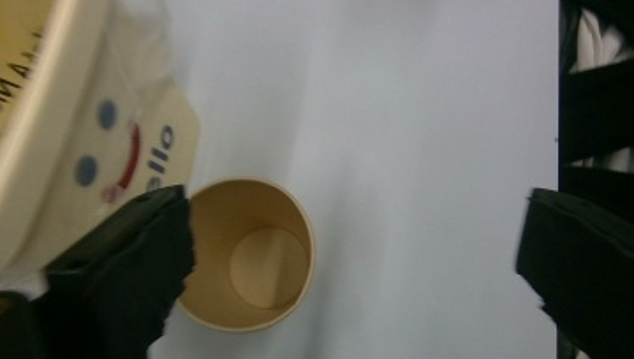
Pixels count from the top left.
Operator: How much distance separates the camera from the paper cup seen at (249, 252)? Report lengths in inches.
Robot: 10.0 inches
Operator: Pixel (347, 335) closer than pixel (277, 87)?
Robot: yes
Operator: What is the Euclidean distance between the paper cup seen at (249, 252) and pixel (286, 354)? Report lengths in inches.
Robot: 2.7 inches
Operator: please estimate depth for pixel (286, 354)
Report lengths in inches.
Robot: 9.3 inches
